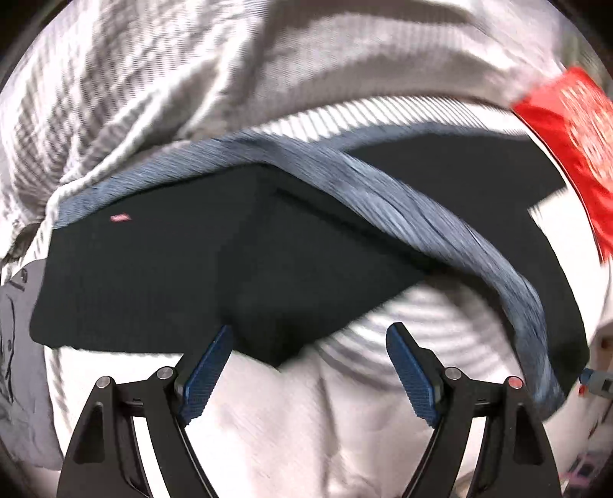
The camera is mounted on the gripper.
The spot at x=143, y=102 is at a depth of 18.8 cm.
The distance from the camera to the spot at x=118, y=351 comes out to 14.8 cm.
When the spot at x=146, y=126 and the spot at x=275, y=100 are compared by camera distance, the farther is the spot at x=275, y=100.
As far as I can tell, the spot at x=186, y=188 is 20.7 cm from the camera.
When the spot at x=181, y=152 and the spot at x=202, y=393 are compared by camera distance, the farther is the spot at x=181, y=152.
The spot at x=118, y=351 and the spot at x=181, y=152 sit about 21.4 cm from each other.
The 3D distance between the spot at x=202, y=393 and the spot at x=143, y=102 comes to 31.2 cm.
Going straight from the spot at x=275, y=100 to the spot at x=146, y=126 covers 16.9 cm.
